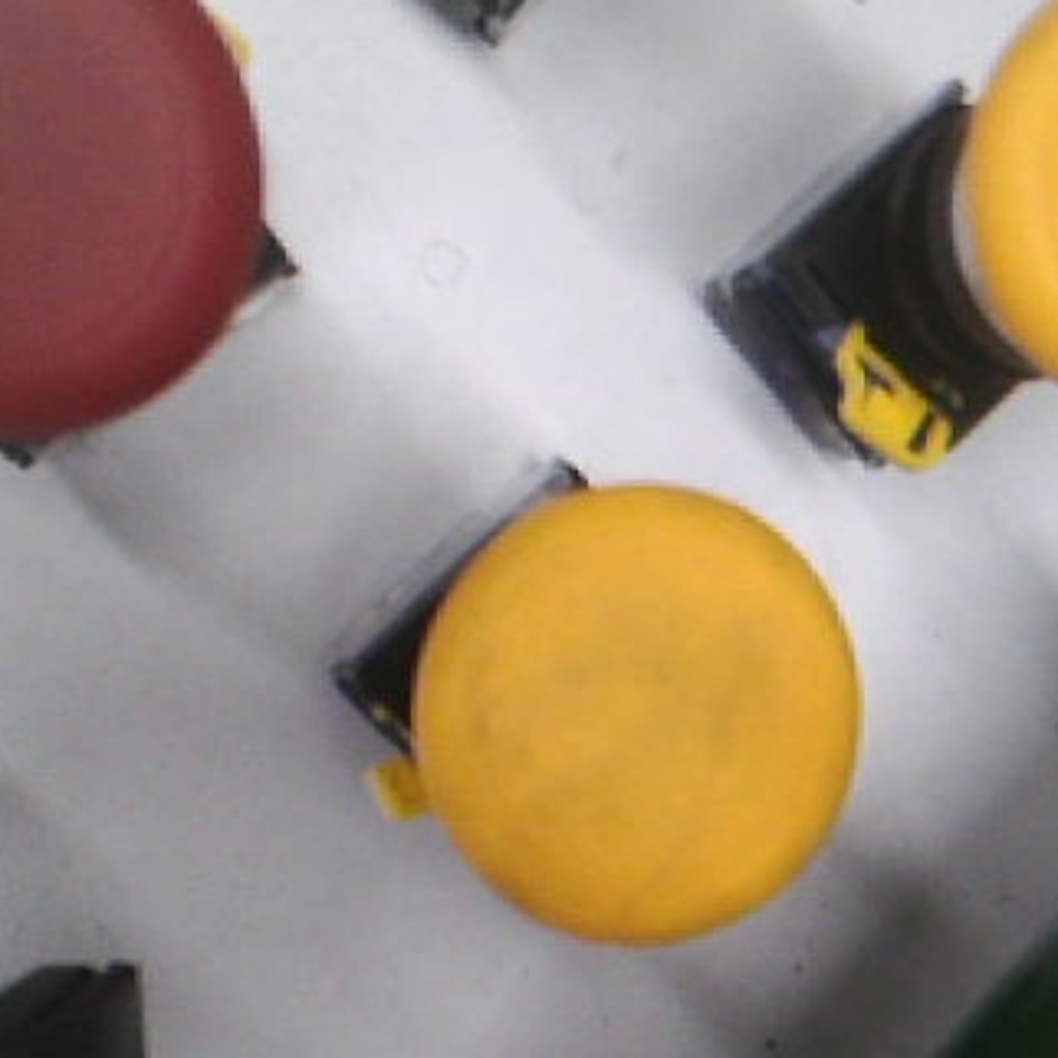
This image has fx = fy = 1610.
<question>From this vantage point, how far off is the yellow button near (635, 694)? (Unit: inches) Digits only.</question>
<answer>5.2</answer>
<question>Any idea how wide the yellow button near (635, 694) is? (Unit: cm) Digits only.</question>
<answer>3.7</answer>
